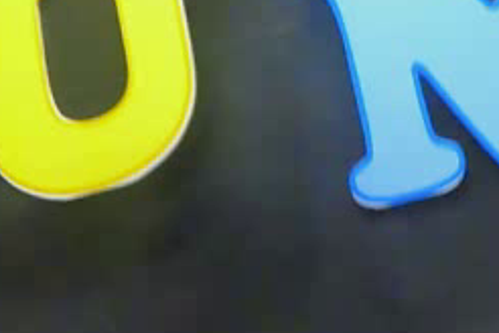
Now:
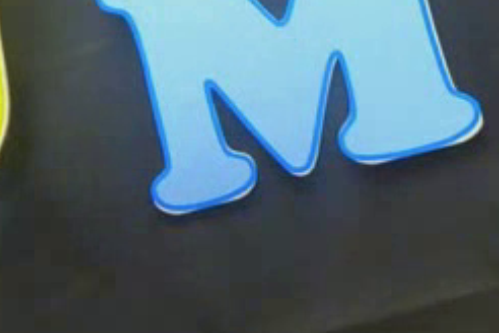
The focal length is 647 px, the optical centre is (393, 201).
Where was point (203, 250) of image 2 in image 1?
[402, 246]
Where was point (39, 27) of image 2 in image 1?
[220, 6]
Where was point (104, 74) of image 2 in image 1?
[298, 55]
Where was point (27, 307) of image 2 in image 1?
[201, 305]
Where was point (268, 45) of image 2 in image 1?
[481, 28]
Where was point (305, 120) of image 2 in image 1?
out of view
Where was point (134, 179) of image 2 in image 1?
[331, 169]
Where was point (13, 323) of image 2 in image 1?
[183, 322]
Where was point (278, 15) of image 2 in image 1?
out of view
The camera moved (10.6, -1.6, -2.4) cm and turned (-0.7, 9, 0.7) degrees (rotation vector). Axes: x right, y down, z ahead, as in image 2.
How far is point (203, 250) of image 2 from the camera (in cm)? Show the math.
Match in image 1: (402, 246)
Lens distortion: too large to triangulate
Estimated depth ~ 61.2 cm
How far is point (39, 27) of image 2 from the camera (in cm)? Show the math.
Match in image 1: (220, 6)
Lens distortion: too large to triangulate
Estimated depth ~ 55.2 cm
